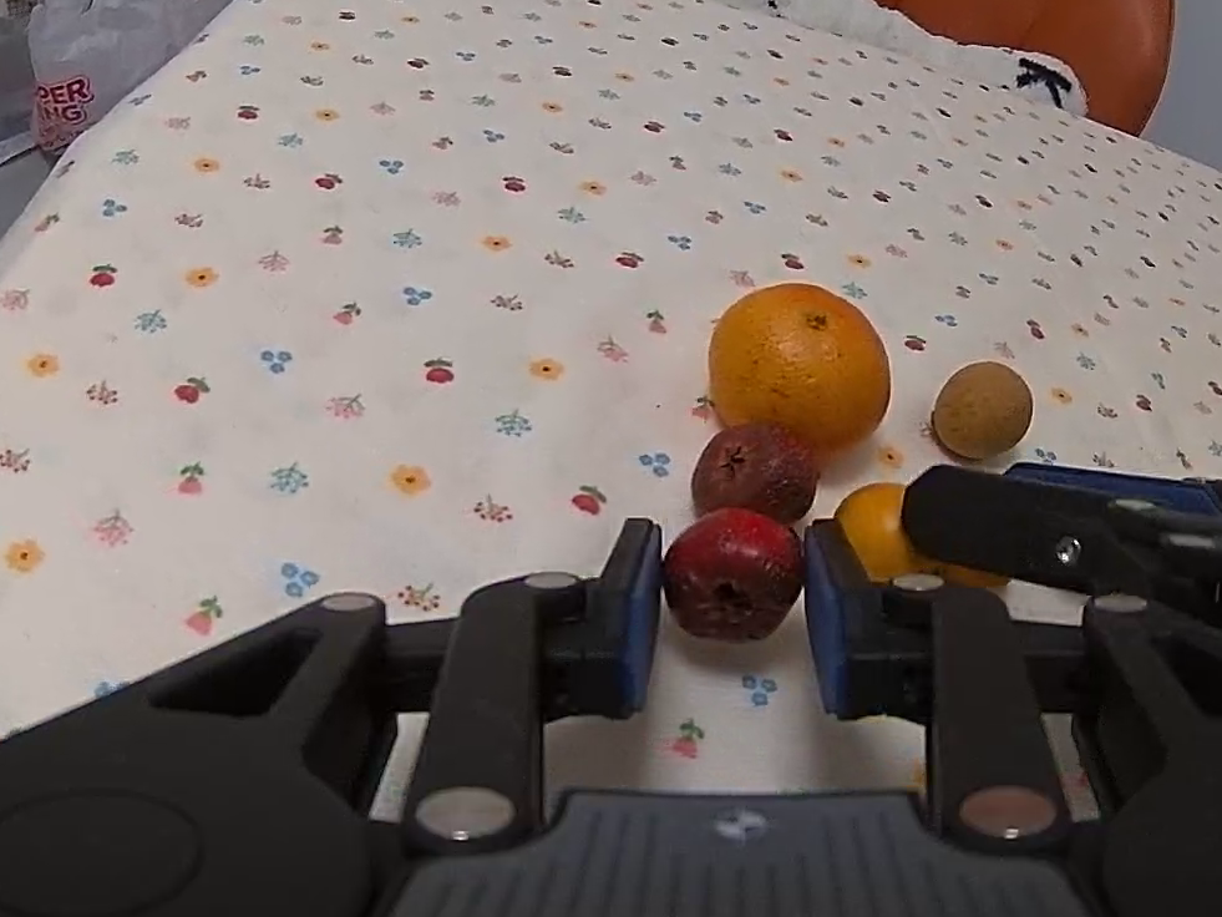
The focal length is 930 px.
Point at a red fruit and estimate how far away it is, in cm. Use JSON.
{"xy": [734, 573], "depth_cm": 14.3}
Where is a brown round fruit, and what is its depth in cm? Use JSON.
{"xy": [983, 409], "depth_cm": 23.4}
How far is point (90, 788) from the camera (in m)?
0.052
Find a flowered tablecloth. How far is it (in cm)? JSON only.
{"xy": [373, 236], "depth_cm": 23.1}
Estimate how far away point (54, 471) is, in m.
0.143
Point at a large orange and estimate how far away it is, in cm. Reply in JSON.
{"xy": [801, 361], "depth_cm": 20.2}
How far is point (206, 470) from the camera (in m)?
0.159
